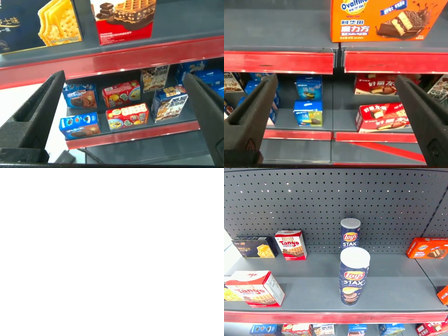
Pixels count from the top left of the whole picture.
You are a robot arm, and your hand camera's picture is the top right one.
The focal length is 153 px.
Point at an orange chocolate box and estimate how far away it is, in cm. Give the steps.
Pixel: (388, 18)
Endpoints: (330, 21), (435, 21)
Apparent size = 435 - 330 = 105 px
Physical size ≈ 17.5 cm
Depth = focal length · physical size / apparent size = 153 · 17.5 / 105 = 25.5 cm
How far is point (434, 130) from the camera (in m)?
0.079
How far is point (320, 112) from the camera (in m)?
0.524
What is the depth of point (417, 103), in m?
0.095
